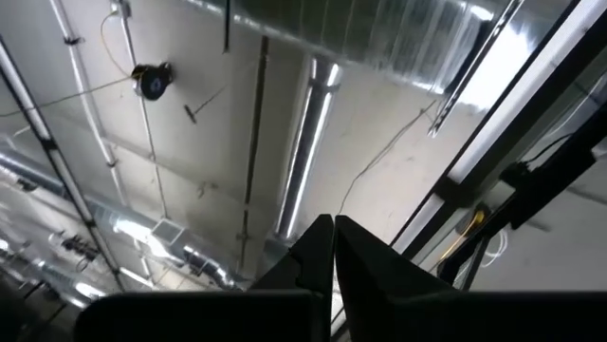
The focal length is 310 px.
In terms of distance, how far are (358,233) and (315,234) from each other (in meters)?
0.012

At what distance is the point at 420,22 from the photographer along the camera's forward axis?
4.435ft

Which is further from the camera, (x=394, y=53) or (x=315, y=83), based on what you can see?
(x=315, y=83)

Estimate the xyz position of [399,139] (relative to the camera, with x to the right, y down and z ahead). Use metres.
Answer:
(0.807, -0.301, 2.646)

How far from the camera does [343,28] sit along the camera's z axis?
1458 millimetres

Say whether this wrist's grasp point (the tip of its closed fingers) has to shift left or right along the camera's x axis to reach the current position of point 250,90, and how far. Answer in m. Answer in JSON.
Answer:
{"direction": "left", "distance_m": 0.519}

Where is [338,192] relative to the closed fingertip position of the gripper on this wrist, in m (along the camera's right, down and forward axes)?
(0.339, 0.180, 3.253)

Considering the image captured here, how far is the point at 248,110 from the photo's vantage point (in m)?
2.998

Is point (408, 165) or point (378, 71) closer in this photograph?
point (378, 71)

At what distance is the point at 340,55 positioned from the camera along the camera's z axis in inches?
60.86

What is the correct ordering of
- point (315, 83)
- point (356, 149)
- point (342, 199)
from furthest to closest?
1. point (342, 199)
2. point (356, 149)
3. point (315, 83)

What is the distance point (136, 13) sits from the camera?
2.743 metres

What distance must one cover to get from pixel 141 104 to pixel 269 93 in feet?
5.787

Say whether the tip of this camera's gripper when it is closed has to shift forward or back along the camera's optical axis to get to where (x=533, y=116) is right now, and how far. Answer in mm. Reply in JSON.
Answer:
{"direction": "forward", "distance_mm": 1094}

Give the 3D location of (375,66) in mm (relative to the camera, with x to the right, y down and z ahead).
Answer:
(344, -534, 1530)

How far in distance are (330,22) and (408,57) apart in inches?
16.00

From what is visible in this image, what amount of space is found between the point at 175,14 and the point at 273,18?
154.8 cm

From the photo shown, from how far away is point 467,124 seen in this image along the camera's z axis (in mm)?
2344

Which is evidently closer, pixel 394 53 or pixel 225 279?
pixel 394 53

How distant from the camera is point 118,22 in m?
2.886

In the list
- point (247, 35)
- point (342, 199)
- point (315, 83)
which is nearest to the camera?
point (315, 83)

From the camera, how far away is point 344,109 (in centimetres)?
263.5

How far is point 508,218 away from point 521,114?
0.592 meters

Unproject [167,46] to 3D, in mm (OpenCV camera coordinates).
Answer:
(-1301, -1199, 2859)

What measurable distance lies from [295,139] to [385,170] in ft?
3.169

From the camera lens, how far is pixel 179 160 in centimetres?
401.8

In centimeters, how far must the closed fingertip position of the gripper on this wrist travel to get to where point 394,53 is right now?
153.7
